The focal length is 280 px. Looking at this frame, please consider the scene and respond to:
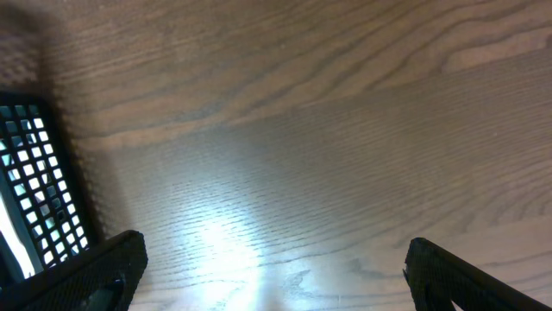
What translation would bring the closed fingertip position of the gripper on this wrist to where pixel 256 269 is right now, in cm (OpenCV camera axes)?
(-1.9, 9.6, 22.3)

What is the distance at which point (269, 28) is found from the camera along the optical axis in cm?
26.3

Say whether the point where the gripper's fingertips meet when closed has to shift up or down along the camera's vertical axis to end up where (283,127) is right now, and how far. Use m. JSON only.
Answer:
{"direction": "up", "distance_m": 0.062}

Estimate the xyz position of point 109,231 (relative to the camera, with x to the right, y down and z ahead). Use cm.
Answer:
(-17.9, 8.4, 30.4)

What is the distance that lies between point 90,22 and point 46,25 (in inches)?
1.64

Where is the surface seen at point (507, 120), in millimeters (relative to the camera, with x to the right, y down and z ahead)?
(241, -35, 286)

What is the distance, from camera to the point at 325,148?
0.289m

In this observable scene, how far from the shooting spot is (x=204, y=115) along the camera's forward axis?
0.279m

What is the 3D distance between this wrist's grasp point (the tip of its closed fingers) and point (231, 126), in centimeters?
20.2

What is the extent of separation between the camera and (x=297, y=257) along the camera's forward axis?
1.035ft

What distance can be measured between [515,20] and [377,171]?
19.2cm

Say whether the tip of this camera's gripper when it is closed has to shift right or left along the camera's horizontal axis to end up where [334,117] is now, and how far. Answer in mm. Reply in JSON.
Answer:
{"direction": "right", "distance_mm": 61}

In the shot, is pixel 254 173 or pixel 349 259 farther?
pixel 349 259

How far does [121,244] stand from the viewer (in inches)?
3.37

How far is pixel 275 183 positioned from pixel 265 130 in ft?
0.186

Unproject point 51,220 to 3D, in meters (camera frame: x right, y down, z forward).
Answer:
(-0.193, 0.058, 0.240)

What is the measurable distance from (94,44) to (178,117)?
0.102 metres

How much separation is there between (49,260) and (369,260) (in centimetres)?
30.9

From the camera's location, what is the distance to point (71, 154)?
0.284 meters

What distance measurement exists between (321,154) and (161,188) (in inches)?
6.75

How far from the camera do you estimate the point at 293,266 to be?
31.8cm

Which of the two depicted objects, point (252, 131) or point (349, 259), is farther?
point (349, 259)

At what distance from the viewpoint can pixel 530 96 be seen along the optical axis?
28.1cm

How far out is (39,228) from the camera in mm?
225

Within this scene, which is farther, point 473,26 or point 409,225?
point 409,225
